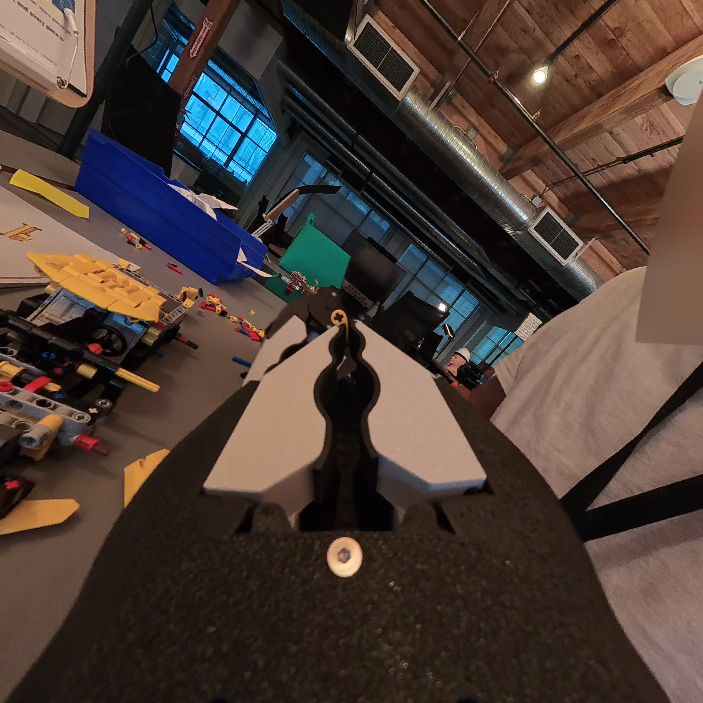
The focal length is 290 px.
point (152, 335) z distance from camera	23.0cm
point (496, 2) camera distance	214.2cm
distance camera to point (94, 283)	18.1cm
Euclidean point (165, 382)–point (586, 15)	371.9cm
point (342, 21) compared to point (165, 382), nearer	Point (165, 382)
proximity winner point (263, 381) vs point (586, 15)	Point (263, 381)
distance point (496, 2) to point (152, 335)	338.7cm
